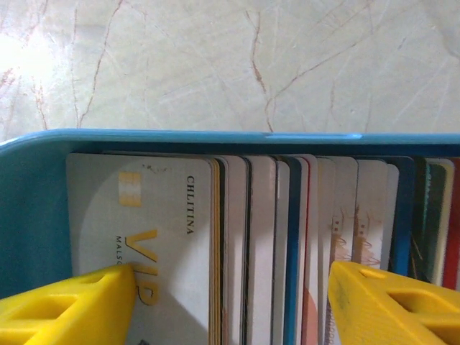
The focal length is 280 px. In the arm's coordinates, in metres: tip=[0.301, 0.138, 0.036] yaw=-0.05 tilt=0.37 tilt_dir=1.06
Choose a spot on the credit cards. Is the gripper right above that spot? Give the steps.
Credit cards: at (274, 244)
Spot straight below the gripper: (231, 279)
Gap right in the image ~ 0.013 m
Gap up in the image ~ 0.012 m
Image right, in the arm's axes = (cos(yaw), sin(yaw)) = (cos(-0.05), sin(-0.05)) = (0.999, -0.050)
Image up, in the arm's axes = (-sin(yaw), cos(yaw)) = (0.050, 0.999)
Move = gap right * image right + gap up * image up = 0.013 * (0.999, -0.050) + 0.012 * (0.050, 0.999) = (0.014, 0.011) m
Target = tip + move = (0.301, 0.138) + (0.014, 0.011) = (0.315, 0.149) m
Distance to move = sqrt(0.014**2 + 0.011**2) = 0.018 m
Lined up (within 0.02 m)? 0.018 < 0.02, so yes
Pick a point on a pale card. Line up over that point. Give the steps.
Pale card: at (154, 208)
Spot straight below the gripper: (231, 279)
Gap right in the image ~ -0.023 m
Gap up in the image ~ 0.025 m
Image right, in the arm's axes = (cos(yaw), sin(yaw)) = (cos(-0.05), sin(-0.05)) = (0.999, -0.050)
Image up, in the arm's axes = (-sin(yaw), cos(yaw)) = (0.050, 0.999)
Move = gap right * image right + gap up * image up = -0.023 * (0.999, -0.050) + 0.025 * (0.050, 0.999) = (-0.022, 0.026) m
Target = tip + move = (0.301, 0.138) + (-0.022, 0.026) = (0.279, 0.164) m
Distance to move = sqrt((-0.022)**2 + 0.026**2) = 0.034 m
Lined up already (within 0.02 m)? 0.034 >= 0.02, so no
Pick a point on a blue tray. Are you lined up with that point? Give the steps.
Blue tray: at (29, 215)
Spot straight below the gripper: (231, 279)
Gap right in the image ~ -0.063 m
Gap up in the image ~ 0.022 m
Image right, in the arm's axes = (cos(yaw), sin(yaw)) = (cos(-0.05), sin(-0.05)) = (0.999, -0.050)
Image up, in the arm's axes = (-sin(yaw), cos(yaw)) = (0.050, 0.999)
Move = gap right * image right + gap up * image up = -0.063 * (0.999, -0.050) + 0.022 * (0.050, 0.999) = (-0.062, 0.025) m
Target = tip + move = (0.301, 0.138) + (-0.062, 0.025) = (0.239, 0.163) m
Distance to move = sqrt((-0.062)**2 + 0.025**2) = 0.067 m
Lined up (within 0.02 m)? 0.067 >= 0.02, so no
